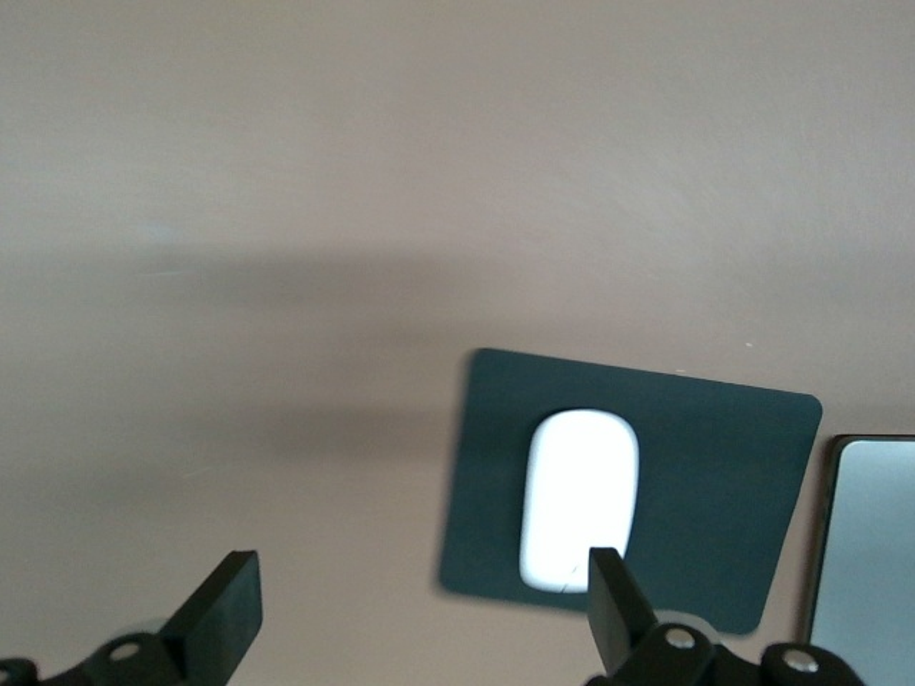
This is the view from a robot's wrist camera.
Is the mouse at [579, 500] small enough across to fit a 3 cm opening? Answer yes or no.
No
